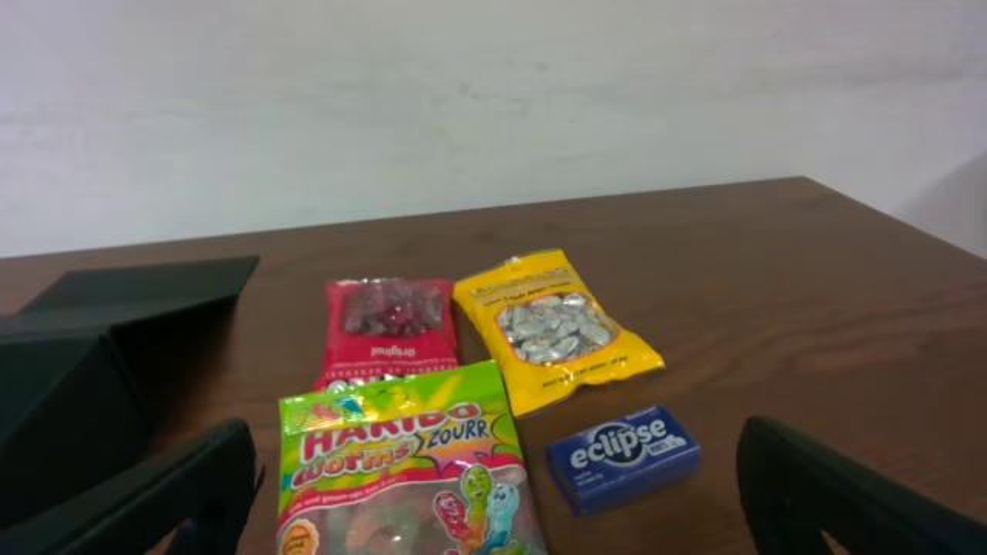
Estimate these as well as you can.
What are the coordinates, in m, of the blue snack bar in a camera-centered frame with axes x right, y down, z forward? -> (0.080, 0.097, 0.272)
